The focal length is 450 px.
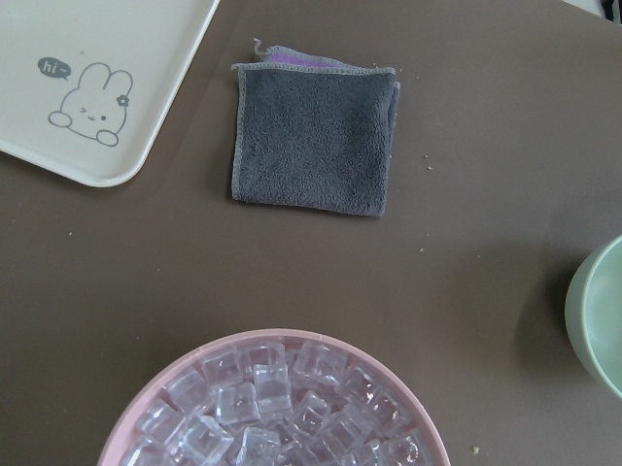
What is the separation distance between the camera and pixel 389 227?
1.191ft

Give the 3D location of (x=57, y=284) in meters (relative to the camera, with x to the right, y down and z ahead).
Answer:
(-0.196, 0.041, 0.346)

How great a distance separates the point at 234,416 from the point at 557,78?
37.4 cm

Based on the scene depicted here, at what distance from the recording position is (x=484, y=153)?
1.228 feet

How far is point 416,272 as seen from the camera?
0.359 m

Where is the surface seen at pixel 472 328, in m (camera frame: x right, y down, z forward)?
(0.127, 0.077, 0.355)

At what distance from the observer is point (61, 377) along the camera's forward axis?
1.106 ft

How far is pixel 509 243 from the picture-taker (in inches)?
14.38

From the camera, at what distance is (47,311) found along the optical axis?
0.343 meters

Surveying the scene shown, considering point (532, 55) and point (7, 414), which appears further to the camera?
point (532, 55)

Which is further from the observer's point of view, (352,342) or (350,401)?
(352,342)

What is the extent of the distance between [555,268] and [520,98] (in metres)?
0.146

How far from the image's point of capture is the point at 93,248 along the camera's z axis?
35.1 cm

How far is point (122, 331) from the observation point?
34.4 centimetres

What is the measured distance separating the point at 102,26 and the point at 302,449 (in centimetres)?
36.4

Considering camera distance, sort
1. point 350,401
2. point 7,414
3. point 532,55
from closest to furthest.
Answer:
point 350,401
point 7,414
point 532,55

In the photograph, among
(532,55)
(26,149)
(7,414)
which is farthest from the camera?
(532,55)

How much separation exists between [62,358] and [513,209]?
1.225 feet

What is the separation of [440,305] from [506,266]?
63mm

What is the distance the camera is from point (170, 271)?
1.152 ft

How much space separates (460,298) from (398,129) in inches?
5.77

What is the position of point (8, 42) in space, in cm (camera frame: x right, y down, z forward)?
(-25.1, -15.7, 36.9)

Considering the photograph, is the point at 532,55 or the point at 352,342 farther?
the point at 532,55
